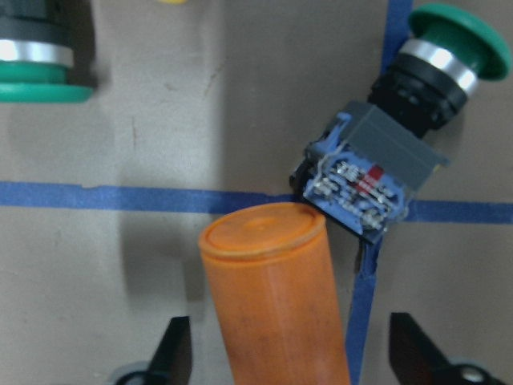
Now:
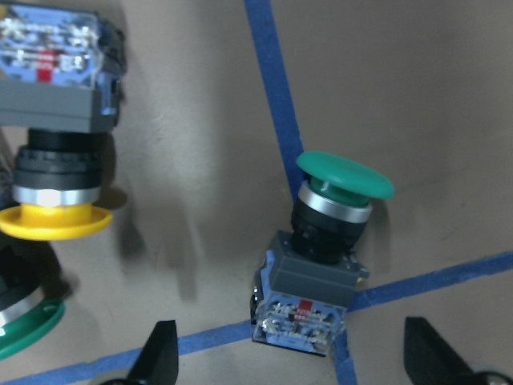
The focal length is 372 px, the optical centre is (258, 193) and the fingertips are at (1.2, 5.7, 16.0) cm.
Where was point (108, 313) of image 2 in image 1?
[131, 132]
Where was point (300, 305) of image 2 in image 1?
[370, 170]
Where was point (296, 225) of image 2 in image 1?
[393, 81]
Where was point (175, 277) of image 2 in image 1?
[222, 116]
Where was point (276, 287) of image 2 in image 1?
[355, 139]
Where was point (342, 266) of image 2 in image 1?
[428, 141]
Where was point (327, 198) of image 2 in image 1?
[443, 51]
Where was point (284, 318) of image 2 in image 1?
[348, 181]
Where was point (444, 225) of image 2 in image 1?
out of view
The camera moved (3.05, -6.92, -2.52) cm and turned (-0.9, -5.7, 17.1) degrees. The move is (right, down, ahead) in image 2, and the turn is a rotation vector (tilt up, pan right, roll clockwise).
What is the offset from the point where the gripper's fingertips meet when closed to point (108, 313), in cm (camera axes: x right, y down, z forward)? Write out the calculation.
In image 1: (131, 132)
Lens distortion: small
With the camera's turn undone = (131, 132) rotated by (0.9, 5.7, -17.1) degrees = (158, 162)
Shift in y = 162 - 313 = -151 px
Pixels from centre = 162 - 193 = -31 px
Depth = (focal length * move down - pixels from centre * move ahead) / shift = (372 * (-6.92) - (-31) * (-2.52)) / (-151) = (-2574.24 - 78.12) / (-151) = -2652.36 / (-151) = 17.6 cm
Right of the camera = (x - centre x) * depth / focal length = (108 - 258) * 17.6 / 372 = -7.1 cm
Down from the camera = (y - centre y) * depth / focal length = (313 - 193) * 17.6 / 372 = 5.7 cm
From the fingertips = (right, down, depth) - fingertips = (-7.1, 5.7, 17.6) - (1.2, 5.7, 16.0) = (-8.3, 0.0, 1.6) cm
Between the fingers? no
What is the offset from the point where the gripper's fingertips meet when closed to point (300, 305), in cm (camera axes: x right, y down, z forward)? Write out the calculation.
In image 1: (370, 170)
Lens distortion: small
With the camera's turn undone = (370, 170) rotated by (0.9, 5.7, -17.1) degrees = (398, 125)
Shift in y = 125 - 305 = -180 px
Pixels from centre = 125 - 193 = -68 px
Depth = (focal length * move down - pixels from centre * move ahead) / shift = (372 * (-6.92) - (-68) * (-2.52)) / (-180) = (-2574.24 - 171.36) / (-180) = -2745.6 / (-180) = 15.3 cm
Right of the camera = (x - centre x) * depth / focal length = (300 - 258) * 15.3 / 372 = 1.7 cm
Down from the camera = (y - centre y) * depth / focal length = (305 - 193) * 15.3 / 372 = 4.6 cm
From the fingertips = (right, down, depth) - fingertips = (1.7, 4.6, 15.3) - (1.2, 5.7, 16.0) = (0.5, -1.1, -0.7) cm
Between the fingers? maybe
